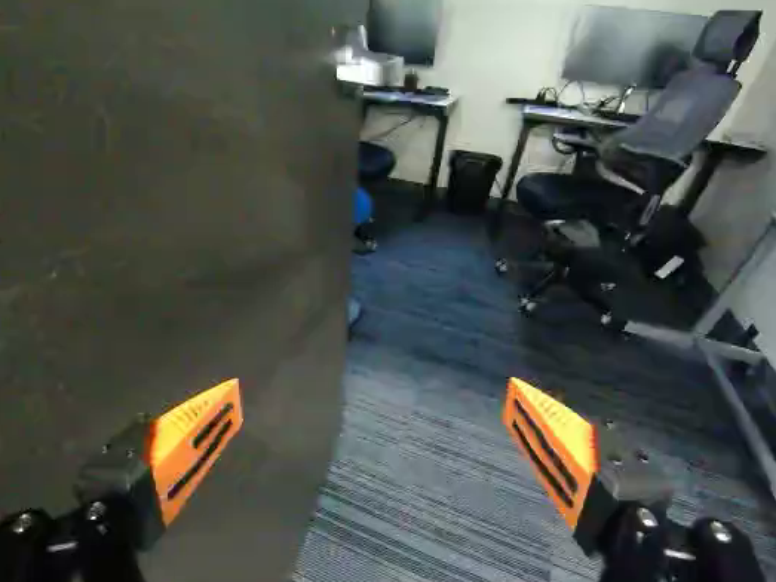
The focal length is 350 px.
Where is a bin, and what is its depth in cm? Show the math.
Location: (474, 180)
Endpoints: (449, 180), (492, 186)
Apparent span = sqrt((492 - 449)^2 + (186 - 180)^2) = 43 px
Physical span: about 31.9 cm
Depth = focal length * physical span / apparent span = 350 * 31.9 / 43 = 259.7 cm
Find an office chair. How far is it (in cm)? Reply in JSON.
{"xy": [641, 155], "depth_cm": 124.4}
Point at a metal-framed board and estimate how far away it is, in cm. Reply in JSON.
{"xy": [751, 426], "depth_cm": 115.8}
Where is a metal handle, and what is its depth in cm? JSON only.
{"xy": [361, 64], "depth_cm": 44.3}
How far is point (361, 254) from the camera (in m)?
2.111
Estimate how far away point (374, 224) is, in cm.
244.2
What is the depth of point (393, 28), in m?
2.310
